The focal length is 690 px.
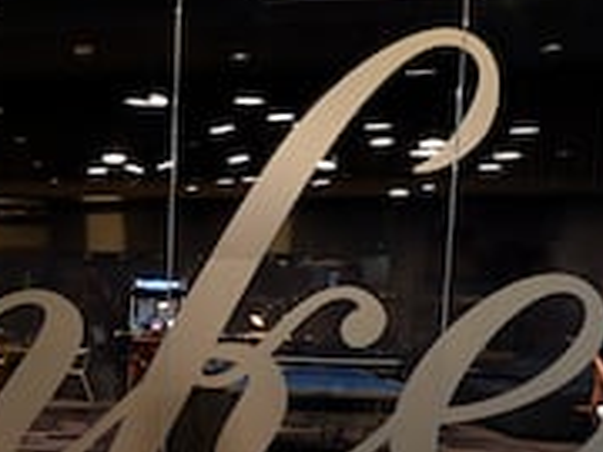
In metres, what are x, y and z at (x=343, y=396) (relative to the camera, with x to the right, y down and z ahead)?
(0.16, 0.82, 3.30)

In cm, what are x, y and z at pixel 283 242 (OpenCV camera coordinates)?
(-12, 9, 319)

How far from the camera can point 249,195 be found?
3153 millimetres

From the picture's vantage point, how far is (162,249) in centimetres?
324

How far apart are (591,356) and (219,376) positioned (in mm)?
1635

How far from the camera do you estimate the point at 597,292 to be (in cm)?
341

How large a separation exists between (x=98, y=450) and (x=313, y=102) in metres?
1.86

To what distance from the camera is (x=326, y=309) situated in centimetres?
326

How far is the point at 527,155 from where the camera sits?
3.61m

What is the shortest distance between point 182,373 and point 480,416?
1.35 m

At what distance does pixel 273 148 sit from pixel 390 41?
66 cm

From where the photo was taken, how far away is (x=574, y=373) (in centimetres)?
334

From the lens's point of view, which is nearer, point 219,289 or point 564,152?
point 219,289

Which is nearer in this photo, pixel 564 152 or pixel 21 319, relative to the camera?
pixel 21 319

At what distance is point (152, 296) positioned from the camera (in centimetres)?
320

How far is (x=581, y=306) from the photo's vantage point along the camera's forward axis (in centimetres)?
337

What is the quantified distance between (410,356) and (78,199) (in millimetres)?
1772

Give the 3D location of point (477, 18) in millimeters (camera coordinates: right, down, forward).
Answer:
(670, -843, 3304)

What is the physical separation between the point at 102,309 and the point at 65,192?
2.18 ft

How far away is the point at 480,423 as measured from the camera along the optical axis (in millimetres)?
3271
